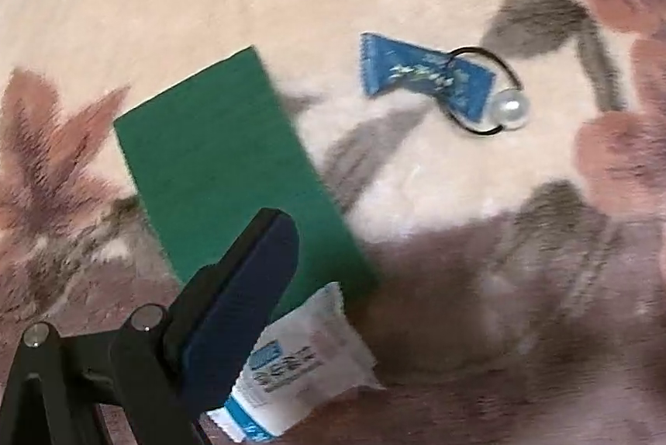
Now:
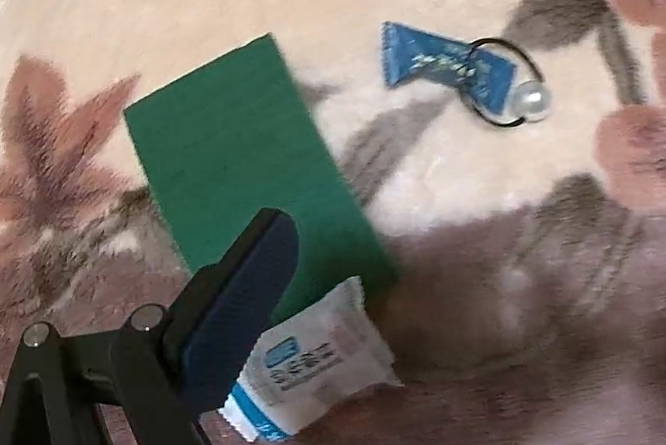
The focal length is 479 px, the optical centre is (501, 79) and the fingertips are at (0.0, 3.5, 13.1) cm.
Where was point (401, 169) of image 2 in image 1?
[381, 177]
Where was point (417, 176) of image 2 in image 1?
[396, 185]
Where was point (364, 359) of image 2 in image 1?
[345, 363]
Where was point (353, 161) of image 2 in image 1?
[334, 170]
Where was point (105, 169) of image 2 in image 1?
[96, 179]
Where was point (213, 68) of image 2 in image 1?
[200, 80]
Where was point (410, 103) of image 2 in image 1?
[389, 113]
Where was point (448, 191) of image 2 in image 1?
[427, 199]
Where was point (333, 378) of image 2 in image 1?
[315, 381]
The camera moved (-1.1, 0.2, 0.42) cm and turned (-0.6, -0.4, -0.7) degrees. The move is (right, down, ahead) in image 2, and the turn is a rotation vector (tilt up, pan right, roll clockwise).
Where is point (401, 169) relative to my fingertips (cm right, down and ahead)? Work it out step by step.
In image 1: (381, 177)
Lens distortion: too large to triangulate
Depth by eye ≈ 25.4 cm
Right of the camera ≈ -5.5 cm
Down from the camera ≈ 4.9 cm
Offset = (right, down, depth) - fingertips = (-5.5, 4.9, 25.4) - (0.0, 3.5, 13.1) = (-5.5, 1.4, 12.3) cm
Would closing now pinch that exact spot? no
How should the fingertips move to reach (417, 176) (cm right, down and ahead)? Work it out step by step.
In image 1: (396, 185)
Lens distortion: small
Corrected for the turn = (396, 185) rotated by (0.6, 0.4, 0.7) degrees = (398, 178)
Parallax in x = 398 - 417 = -19 px
Pixels from centre = 398 - 501 = -103 px
Depth = (focal length · move right - pixels from centre · move ahead) / parallax = (479 · (-1.1) - (-103) · 0.42) / (-19) = (-526.9 - (-43.26)) / (-19) = -483.64 / (-19) = 25.5 cm
Right of the camera ≈ -4.6 cm
Down from the camera ≈ 5.3 cm
Offset = (right, down, depth) - fingertips = (-4.6, 5.3, 25.5) - (0.0, 3.5, 13.1) = (-4.6, 1.8, 12.4) cm
Would closing now pinch that exact spot? no
